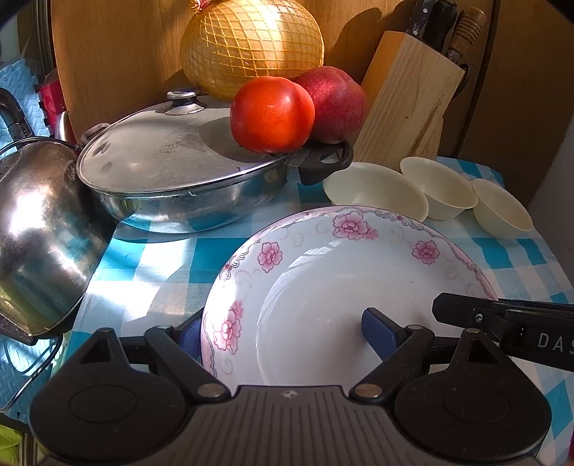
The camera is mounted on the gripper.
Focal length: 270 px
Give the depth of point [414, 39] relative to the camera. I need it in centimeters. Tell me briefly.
The estimated depth of point [414, 39] from the camera is 22.7 cm.

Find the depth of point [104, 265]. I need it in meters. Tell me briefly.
Point [104, 265] is at a depth of 0.223 m.

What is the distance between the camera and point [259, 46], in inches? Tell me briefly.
Point [259, 46] has a depth from the camera of 7.3 in.

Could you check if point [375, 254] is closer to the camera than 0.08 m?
no

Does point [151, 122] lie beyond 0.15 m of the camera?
yes

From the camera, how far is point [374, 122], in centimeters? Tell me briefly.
The depth of point [374, 122] is 32.1 cm.

